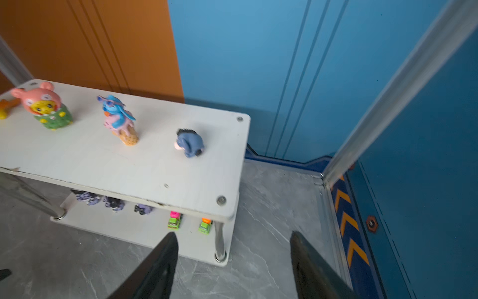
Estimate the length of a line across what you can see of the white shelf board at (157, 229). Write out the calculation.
True size ≈ 46.4 cm
Endpoints: (66, 215), (231, 241)
Size in the image = √((231 − 66)² + (241 − 215)²) = 167 px
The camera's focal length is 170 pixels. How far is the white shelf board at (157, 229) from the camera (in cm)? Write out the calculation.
Depth = focal length × true size / size in the image = 170 × 46.4 / 167 = 47.2 cm
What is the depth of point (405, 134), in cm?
40.7
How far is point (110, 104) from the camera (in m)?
0.22
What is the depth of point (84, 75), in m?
0.59
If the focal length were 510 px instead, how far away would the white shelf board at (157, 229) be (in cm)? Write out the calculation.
Depth = focal length × true size / size in the image = 510 × 46.4 / 167 = 141.7 cm
